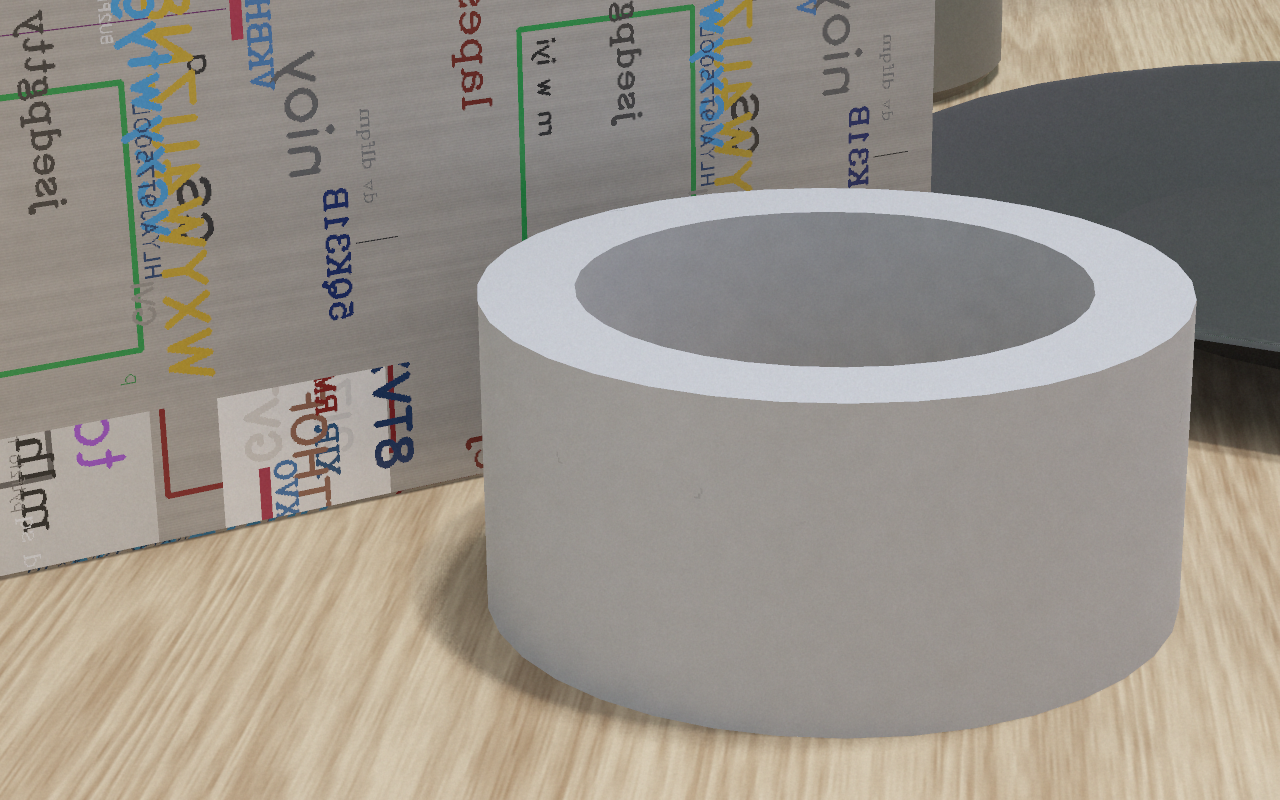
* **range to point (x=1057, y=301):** 0.426 m
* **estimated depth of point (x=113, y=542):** 0.439 m
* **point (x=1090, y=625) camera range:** 0.384 m
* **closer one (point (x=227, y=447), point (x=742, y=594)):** point (x=742, y=594)
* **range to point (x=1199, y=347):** 0.525 m
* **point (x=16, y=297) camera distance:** 0.419 m
